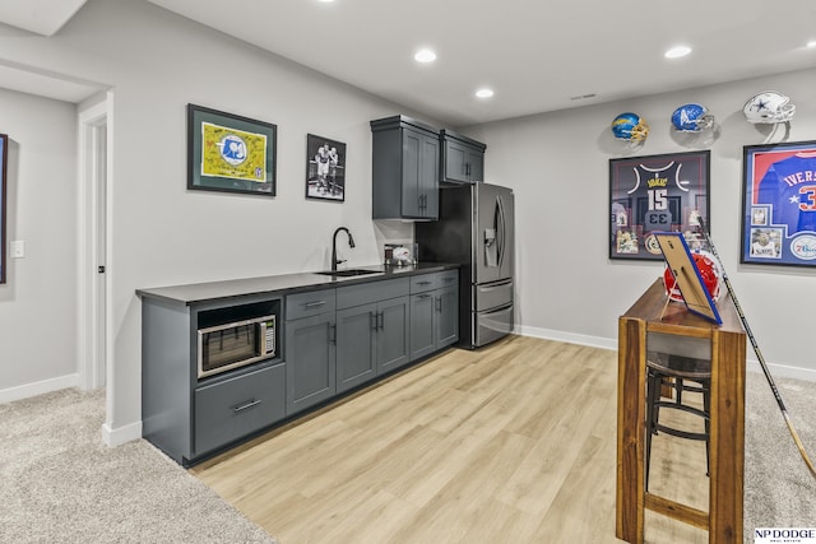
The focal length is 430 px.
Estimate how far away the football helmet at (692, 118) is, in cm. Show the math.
Endpoints: (670, 118), (713, 118)
Actual size ≈ 39.0 cm
Apparent size = 713 - 670 = 43 px
Distance = focal length * actual size / apparent size = 430 * 39.0 / 43 = 390.0 cm
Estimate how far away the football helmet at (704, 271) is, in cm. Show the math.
Endpoints: (662, 276), (721, 276)
Actual size ≈ 25.1 cm
Apparent size = 721 - 662 = 59 px
Distance = focal length * actual size / apparent size = 430 * 25.1 / 59 = 182.9 cm
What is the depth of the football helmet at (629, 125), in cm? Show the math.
Endpoints: (610, 127), (648, 127)
Actual size ≈ 37.1 cm
Apparent size = 648 - 610 = 38 px
Distance = focal length * actual size / apparent size = 430 * 37.1 / 38 = 419.8 cm
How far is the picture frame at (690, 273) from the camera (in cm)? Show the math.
Endpoints: (666, 232), (709, 321)
Actual size ≈ 37.9 cm
Apparent size = sqrt((709 - 666)^2 + (321 - 232)^2) = 99 px
Distance = focal length * actual size / apparent size = 430 * 37.9 / 99 = 164.6 cm
